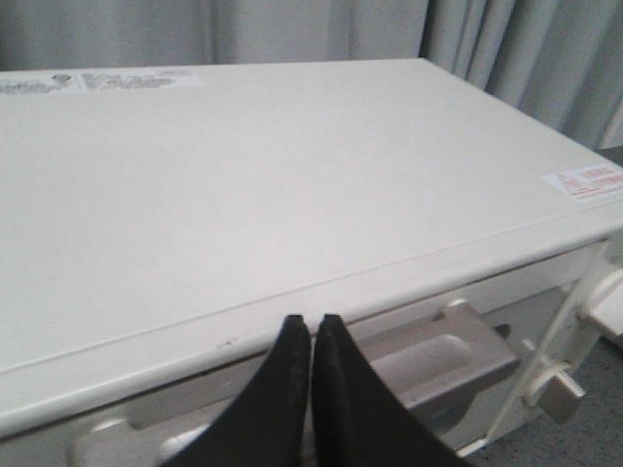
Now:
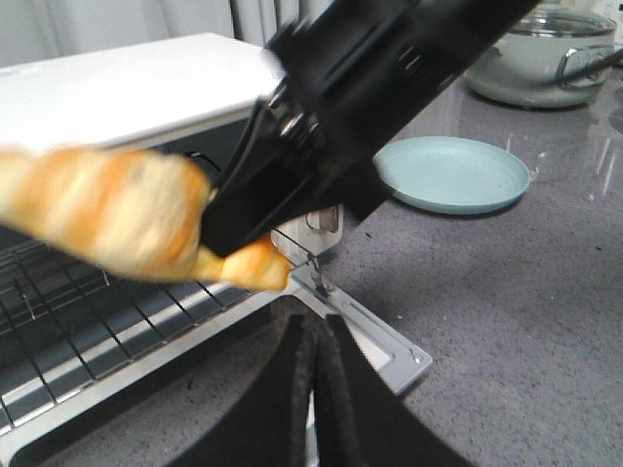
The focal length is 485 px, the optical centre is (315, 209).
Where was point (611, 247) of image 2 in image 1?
out of view
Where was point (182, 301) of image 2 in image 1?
out of view
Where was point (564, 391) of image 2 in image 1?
out of view
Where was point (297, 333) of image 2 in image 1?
on the gripper
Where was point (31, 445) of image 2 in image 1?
out of view
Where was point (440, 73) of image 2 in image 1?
moved
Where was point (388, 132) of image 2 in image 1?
moved
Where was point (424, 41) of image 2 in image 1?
moved
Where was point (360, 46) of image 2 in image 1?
out of view
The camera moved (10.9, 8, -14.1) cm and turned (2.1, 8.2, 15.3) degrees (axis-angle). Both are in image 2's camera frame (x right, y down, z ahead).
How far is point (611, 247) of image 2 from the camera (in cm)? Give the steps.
In image 1: out of view, so can't triangulate
Depth by eye ≈ 52.2 cm
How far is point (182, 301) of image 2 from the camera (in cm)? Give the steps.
In image 1: out of view, so can't triangulate
Depth by eye ≈ 40.4 cm
